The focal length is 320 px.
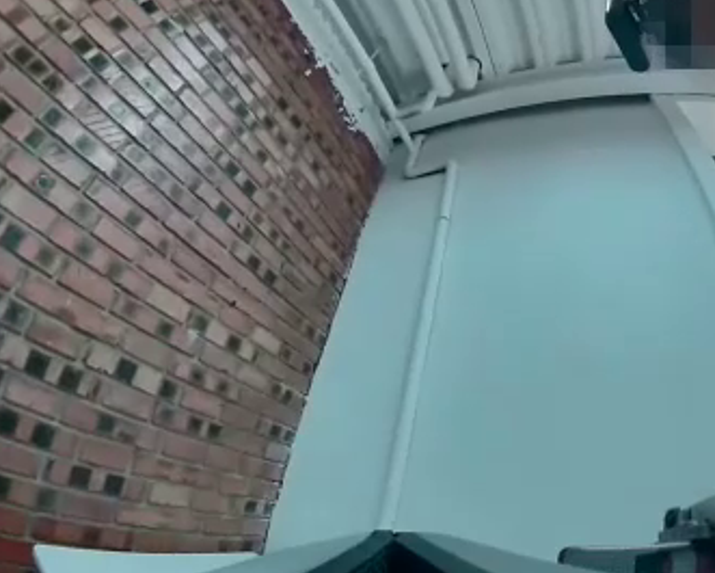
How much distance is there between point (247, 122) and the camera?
0.995 meters

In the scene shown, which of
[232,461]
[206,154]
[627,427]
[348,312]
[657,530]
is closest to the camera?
[657,530]

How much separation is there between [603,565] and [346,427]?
0.843 meters

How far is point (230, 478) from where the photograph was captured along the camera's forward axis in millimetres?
765

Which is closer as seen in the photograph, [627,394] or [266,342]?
[627,394]

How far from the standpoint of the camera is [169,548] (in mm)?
575

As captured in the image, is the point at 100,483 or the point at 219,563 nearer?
the point at 100,483

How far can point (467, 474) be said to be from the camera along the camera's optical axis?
0.665 m

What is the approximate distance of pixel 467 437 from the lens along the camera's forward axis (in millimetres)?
724

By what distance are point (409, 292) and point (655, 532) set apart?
96.9 centimetres

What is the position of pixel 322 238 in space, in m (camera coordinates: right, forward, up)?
(-0.129, 1.249, 0.179)

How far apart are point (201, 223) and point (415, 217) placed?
0.840 m

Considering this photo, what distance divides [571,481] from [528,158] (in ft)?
4.068

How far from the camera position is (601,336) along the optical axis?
0.706 m

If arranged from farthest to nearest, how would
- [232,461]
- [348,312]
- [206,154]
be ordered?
[348,312], [206,154], [232,461]

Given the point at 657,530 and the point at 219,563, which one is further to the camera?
the point at 219,563

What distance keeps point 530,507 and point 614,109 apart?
5.655 ft

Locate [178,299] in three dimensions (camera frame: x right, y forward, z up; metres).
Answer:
(-0.434, 0.756, -0.017)

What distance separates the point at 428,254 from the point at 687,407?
0.924 metres

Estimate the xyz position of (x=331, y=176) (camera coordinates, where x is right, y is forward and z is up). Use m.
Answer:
(-0.105, 1.337, 0.444)

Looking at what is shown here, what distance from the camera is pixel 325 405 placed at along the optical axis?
39.72 inches

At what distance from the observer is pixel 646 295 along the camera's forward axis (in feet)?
2.305

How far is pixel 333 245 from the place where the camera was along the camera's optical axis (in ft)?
4.253
